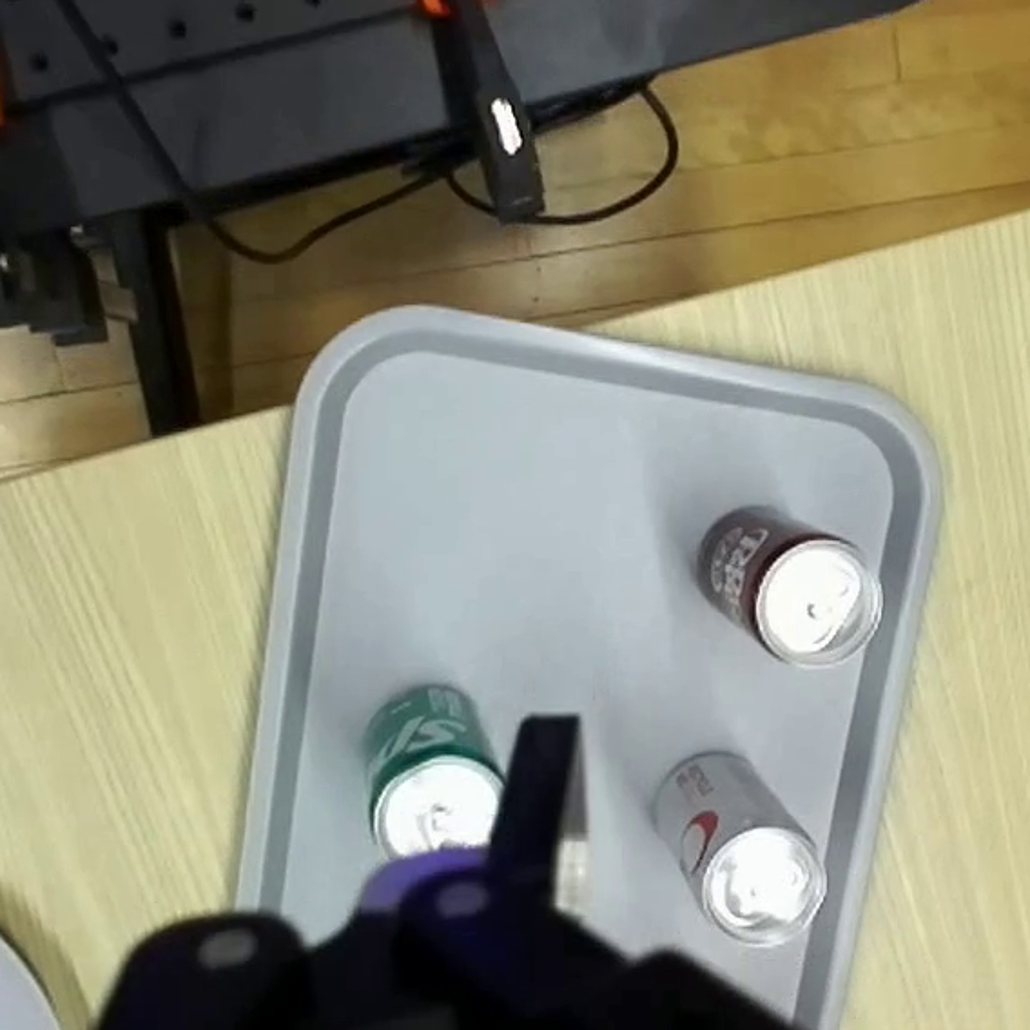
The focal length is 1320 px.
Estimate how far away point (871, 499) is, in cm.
65.0
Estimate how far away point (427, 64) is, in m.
0.52
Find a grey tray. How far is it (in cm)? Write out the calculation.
Position in the image: (523, 457)
Endpoints: (273, 603), (897, 721)
Span in pixels = sqrt((897 - 273)^2 + (721 - 603)^2) = 635 px
Real span ≈ 30.3 cm
Depth = focal length * real span / span in pixels = 1320 * 30.3 / 635 = 63.0 cm
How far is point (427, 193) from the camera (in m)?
1.24
